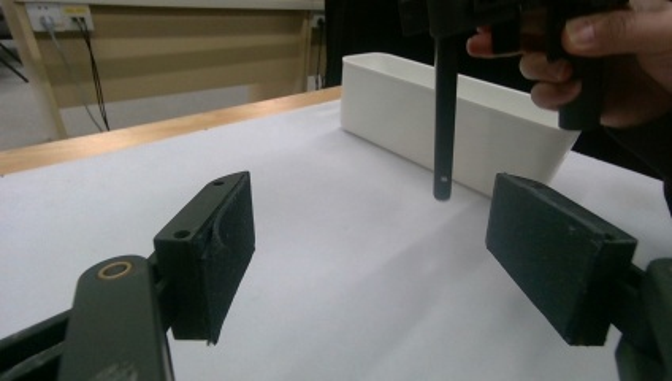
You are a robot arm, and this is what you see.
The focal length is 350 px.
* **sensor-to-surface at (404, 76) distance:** 19 inches
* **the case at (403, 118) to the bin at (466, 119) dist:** 3 inches
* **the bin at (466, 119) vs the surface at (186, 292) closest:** the surface at (186, 292)
